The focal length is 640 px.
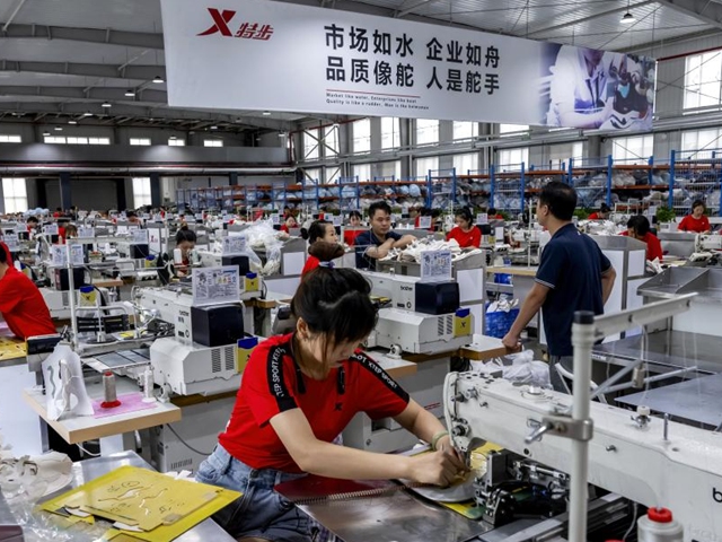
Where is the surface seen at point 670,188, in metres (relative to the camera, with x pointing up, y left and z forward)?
(1.34, -5.01, 10.57)

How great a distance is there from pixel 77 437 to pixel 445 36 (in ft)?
13.8

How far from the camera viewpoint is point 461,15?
12.1 meters

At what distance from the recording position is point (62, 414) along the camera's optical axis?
2595 mm

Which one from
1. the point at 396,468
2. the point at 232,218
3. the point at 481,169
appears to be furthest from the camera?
the point at 481,169

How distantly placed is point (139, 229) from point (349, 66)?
18.3 feet

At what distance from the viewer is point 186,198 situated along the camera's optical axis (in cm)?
2406

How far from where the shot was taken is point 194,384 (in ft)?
9.30

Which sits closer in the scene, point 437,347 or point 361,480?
point 361,480

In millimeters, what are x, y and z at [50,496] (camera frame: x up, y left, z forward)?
(-599, 828, 1681)

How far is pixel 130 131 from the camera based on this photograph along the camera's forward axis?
24.8 m

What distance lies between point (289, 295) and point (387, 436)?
10.9ft

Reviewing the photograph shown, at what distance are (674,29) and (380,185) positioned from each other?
710 cm

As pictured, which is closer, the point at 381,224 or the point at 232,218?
the point at 381,224

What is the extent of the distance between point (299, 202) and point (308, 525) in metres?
17.2

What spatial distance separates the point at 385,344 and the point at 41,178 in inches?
943

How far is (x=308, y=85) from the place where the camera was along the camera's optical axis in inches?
184

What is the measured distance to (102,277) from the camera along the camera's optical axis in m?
7.19

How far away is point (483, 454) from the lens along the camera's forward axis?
6.04ft

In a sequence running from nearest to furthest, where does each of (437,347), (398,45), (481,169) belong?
(437,347), (398,45), (481,169)

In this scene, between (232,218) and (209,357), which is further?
(232,218)

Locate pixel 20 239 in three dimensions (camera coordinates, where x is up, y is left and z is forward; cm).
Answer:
(50, 544, 1007)

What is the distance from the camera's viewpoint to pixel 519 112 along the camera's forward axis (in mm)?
5829
